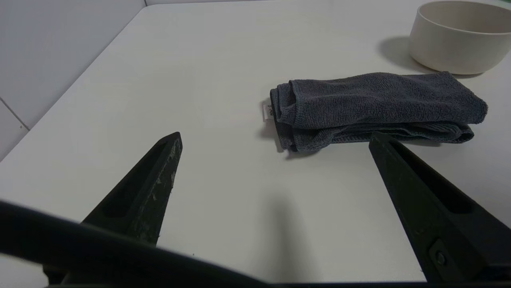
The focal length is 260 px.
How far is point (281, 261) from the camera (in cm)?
20.7
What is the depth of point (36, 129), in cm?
33.0
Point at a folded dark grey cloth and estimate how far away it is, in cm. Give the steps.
Location: (375, 108)
Edges: (273, 116), (487, 104)
Apparent size = √((487 - 273)² + (116 - 104)²) = 214 px
Actual size ≈ 21.4 cm
Depth = focal length · actual size / apparent size = 260 · 21.4 / 214 = 26.0 cm
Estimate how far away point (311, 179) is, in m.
0.257
